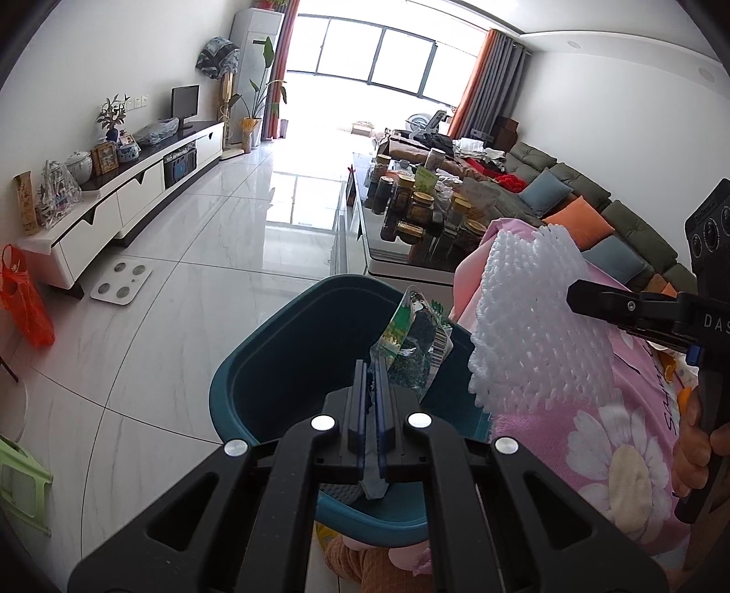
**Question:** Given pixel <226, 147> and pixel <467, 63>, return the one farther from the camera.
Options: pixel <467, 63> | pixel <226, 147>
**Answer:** pixel <467, 63>

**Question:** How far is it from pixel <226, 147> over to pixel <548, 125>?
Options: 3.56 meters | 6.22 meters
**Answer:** 3.56 meters

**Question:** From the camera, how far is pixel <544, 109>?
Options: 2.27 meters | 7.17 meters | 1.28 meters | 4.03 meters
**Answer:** 2.27 meters

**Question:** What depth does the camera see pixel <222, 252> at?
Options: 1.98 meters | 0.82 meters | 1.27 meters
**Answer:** 1.27 meters

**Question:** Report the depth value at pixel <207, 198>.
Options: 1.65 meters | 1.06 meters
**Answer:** 1.65 meters

